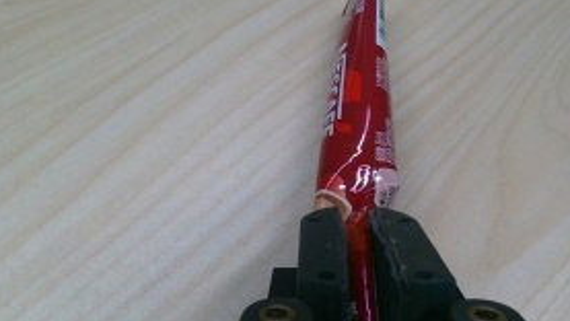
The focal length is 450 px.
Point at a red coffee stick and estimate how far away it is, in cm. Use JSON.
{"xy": [357, 182], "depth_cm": 11.2}
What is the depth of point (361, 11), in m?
0.152
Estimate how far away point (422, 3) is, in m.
0.184
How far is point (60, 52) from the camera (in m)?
0.158
